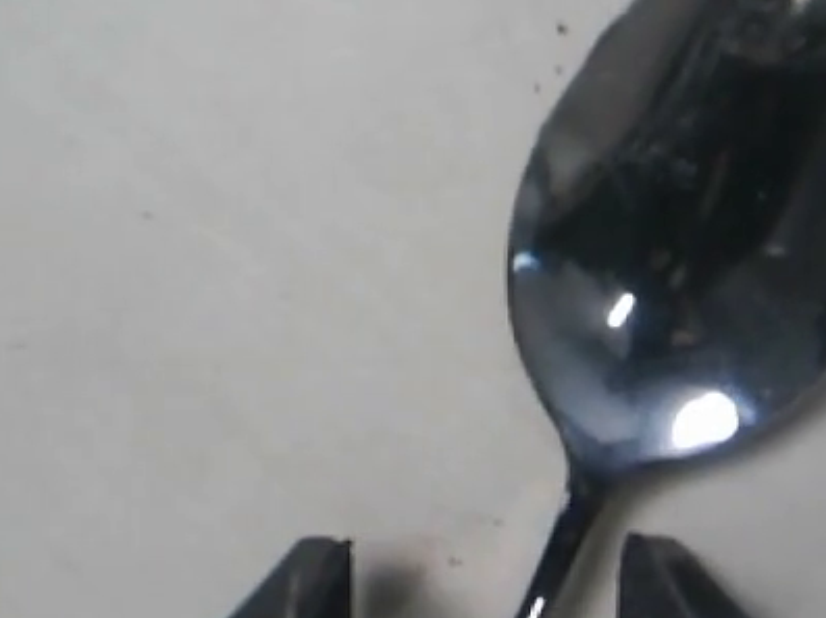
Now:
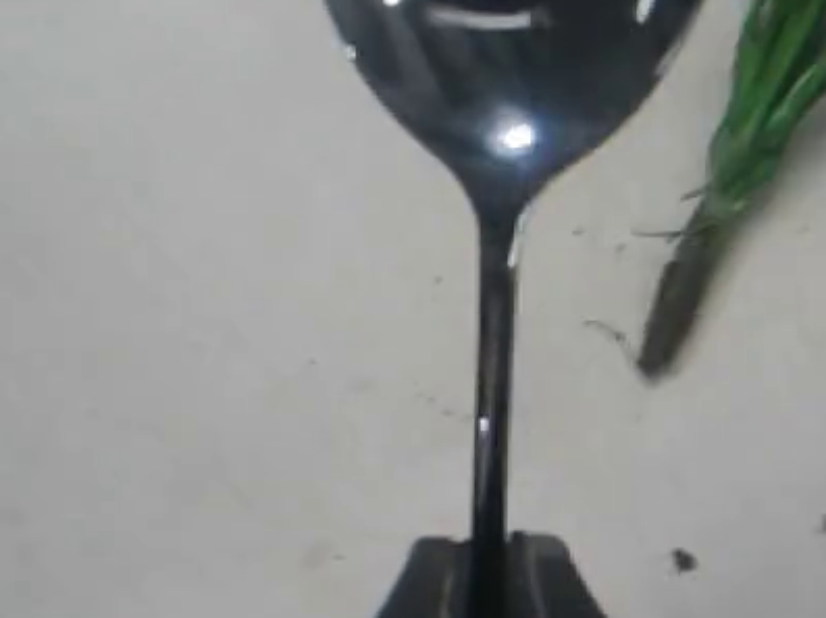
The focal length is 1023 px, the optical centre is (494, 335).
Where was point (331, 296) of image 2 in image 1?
[349, 117]
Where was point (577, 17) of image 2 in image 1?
moved
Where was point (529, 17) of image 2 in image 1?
moved
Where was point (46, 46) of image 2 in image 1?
out of view
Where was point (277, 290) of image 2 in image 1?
[253, 119]
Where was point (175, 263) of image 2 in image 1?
[76, 95]
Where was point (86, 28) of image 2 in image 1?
out of view
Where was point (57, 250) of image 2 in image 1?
out of view
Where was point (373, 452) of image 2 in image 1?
[468, 399]
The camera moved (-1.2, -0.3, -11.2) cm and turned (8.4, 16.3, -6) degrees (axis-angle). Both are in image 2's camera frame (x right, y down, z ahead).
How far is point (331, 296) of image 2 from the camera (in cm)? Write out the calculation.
Match in image 1: (349, 117)
Lens distortion: small
Corrected for the turn = (349, 117) rotated by (-8.4, -16.3, 6) degrees = (56, 229)
Shift in x = 56 - 331 = -275 px
Pixels from centre = 56 - 494 = -438 px
Depth = (focal length * move right - pixels from centre * move ahead) / shift = (1023 * (-1.2) - (-438) * (-11.2)) / (-275) = (-1227.6 - 4905.6) / (-275) = -6133.2 / (-275) = 22.3 cm
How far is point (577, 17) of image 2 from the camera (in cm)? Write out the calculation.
Match in image 1: it moved, so can't triangulate
Depth by eye ≈ 10.0 cm
